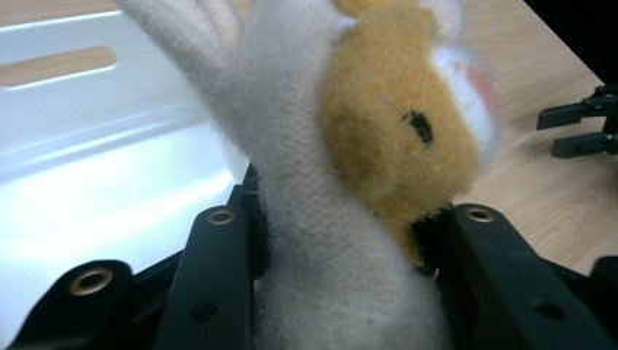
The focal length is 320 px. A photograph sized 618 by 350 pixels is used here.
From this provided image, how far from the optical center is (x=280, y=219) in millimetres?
74

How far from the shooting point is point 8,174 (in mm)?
233

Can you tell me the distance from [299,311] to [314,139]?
0.126 feet

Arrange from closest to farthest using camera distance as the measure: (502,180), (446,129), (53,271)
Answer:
(446,129), (53,271), (502,180)

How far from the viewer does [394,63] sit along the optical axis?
6.8cm

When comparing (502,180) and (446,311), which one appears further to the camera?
(502,180)

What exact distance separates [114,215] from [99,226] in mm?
12

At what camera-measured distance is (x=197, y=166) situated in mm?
272

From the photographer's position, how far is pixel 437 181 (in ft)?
0.226

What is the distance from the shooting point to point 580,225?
0.342 meters

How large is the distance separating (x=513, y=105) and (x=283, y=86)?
1.417 feet

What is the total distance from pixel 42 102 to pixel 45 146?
0.129 ft

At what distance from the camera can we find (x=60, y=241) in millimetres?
224

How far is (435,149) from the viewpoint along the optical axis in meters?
0.066

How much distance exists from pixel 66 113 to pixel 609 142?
1.611ft

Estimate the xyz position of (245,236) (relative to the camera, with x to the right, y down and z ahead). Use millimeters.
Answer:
(-14, 14, 70)

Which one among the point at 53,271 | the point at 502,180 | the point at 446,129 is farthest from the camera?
the point at 502,180

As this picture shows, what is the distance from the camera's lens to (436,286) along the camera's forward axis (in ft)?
0.249

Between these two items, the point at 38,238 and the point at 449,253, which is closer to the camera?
the point at 449,253

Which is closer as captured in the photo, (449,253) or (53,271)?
(449,253)

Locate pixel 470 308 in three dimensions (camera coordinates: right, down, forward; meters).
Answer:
(0.031, 0.026, 0.061)

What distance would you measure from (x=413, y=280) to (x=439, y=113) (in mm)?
38

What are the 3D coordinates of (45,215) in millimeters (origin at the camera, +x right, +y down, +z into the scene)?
(-192, 29, 228)
